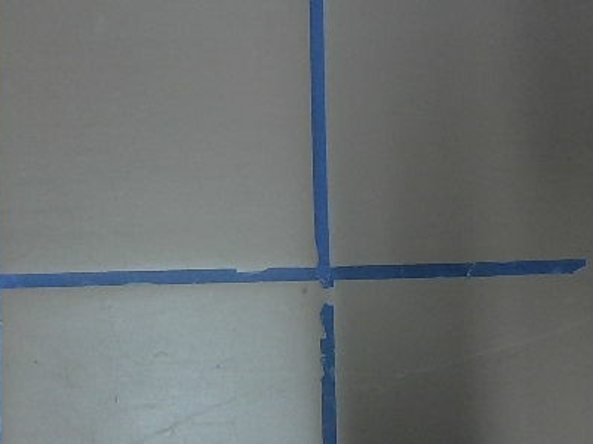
How far apart are the point at [140, 406] and the point at [494, 244] in real space, point to point in cm? Round it.
=> ~28 cm
Tell me the distance from the viewpoint to the point at [140, 406]. [cm] Round it.
=> ~49 cm
Depth to the point at [380, 327], please. [cm] Round it.
=> ~49 cm
Let me know the depth of the point at [494, 244]. [cm] Round it.
=> ~49 cm
I'd like the distance from the camera to the point at [57, 392]. [cm] Round it.
=> ~49 cm
How far from the camera would you say the point at [183, 145] is in cm? Round it.
=> ~49 cm
What distance is the point at [123, 398] from the camera at in cm? Round it.
=> ~49 cm
